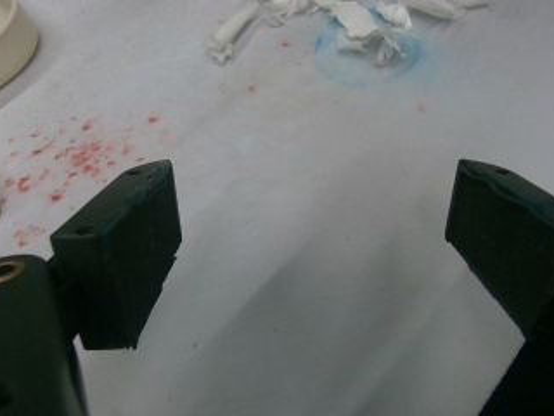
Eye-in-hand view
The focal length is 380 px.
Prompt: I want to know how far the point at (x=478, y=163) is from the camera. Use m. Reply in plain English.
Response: 0.093 meters.

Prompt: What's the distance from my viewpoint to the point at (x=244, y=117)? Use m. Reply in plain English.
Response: 0.157 meters.

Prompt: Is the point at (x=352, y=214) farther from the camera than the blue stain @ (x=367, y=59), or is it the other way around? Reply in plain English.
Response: I think the blue stain @ (x=367, y=59).

